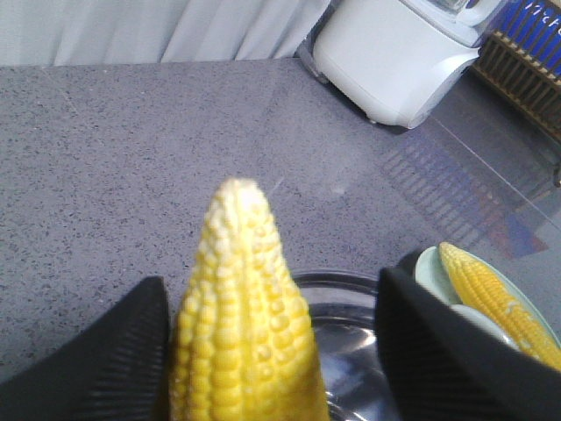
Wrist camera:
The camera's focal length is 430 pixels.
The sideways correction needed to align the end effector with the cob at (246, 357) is 6 millimetres left.
